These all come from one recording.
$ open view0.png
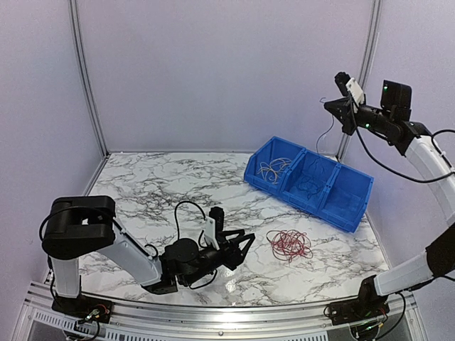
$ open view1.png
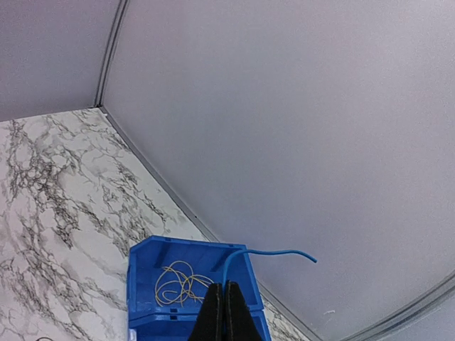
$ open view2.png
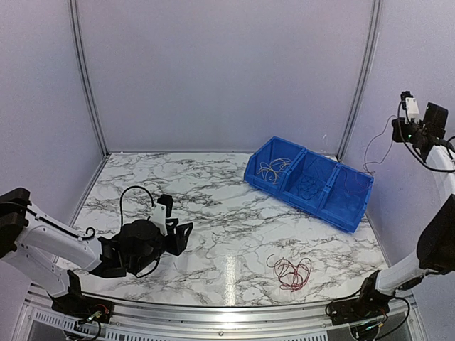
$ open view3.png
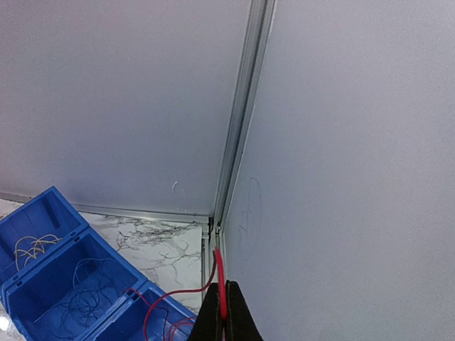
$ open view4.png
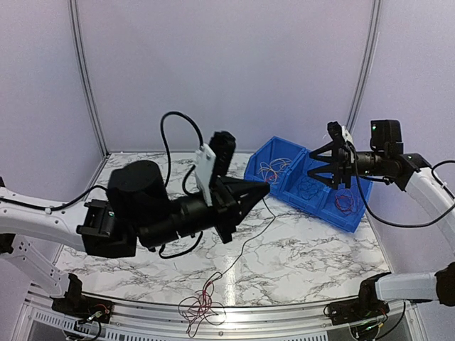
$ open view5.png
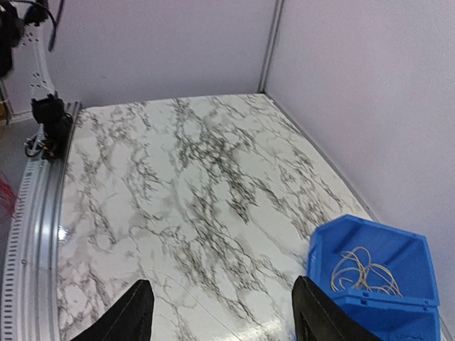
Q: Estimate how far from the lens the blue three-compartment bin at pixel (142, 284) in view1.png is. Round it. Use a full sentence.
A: The camera is 45 centimeters from the blue three-compartment bin at pixel (142, 284) in view1.png.
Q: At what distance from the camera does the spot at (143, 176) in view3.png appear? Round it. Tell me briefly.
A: 53 centimeters.
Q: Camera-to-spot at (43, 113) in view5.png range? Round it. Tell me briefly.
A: 50 centimeters, roughly.
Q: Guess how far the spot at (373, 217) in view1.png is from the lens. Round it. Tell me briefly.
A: About 39 centimeters.
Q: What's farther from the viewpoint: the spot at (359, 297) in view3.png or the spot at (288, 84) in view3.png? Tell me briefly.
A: The spot at (288, 84) in view3.png is the farther one.
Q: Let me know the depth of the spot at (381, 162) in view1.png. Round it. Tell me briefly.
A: 36 centimeters, roughly.
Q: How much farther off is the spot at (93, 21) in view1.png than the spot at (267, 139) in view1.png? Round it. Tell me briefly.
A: That's about 19 centimeters.
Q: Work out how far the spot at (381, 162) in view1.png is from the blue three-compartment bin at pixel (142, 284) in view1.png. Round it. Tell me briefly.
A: Roughly 52 centimeters in a straight line.
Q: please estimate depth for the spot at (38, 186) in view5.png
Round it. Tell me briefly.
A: It's about 48 centimeters away.
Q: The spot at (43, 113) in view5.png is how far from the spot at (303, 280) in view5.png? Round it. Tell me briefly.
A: 67 centimeters or so.
